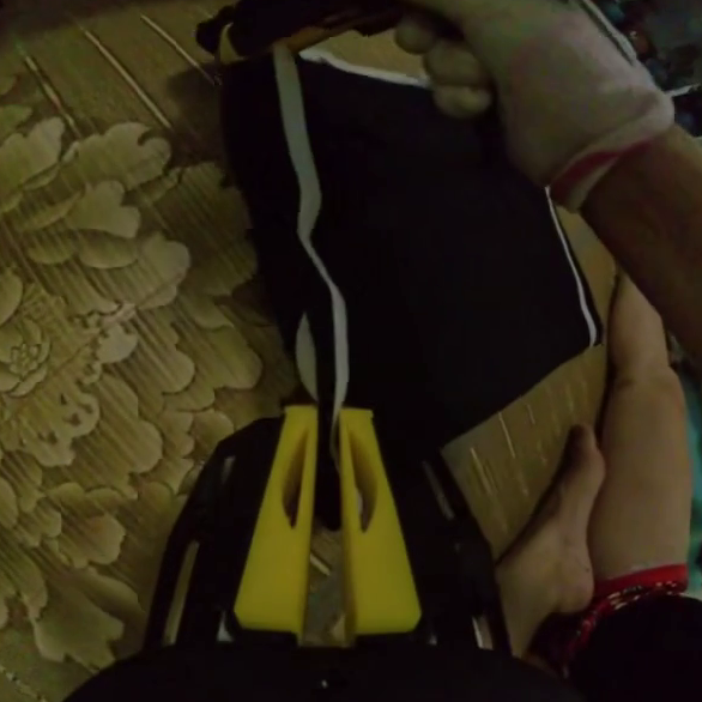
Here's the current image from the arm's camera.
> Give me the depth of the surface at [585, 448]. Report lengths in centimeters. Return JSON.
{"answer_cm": 40.0}
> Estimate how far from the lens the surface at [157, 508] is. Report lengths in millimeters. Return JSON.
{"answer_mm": 160}
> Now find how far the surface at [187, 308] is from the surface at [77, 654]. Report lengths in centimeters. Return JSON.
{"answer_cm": 23.9}
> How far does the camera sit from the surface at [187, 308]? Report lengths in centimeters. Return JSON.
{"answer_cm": 19.0}
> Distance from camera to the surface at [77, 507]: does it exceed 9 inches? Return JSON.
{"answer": false}
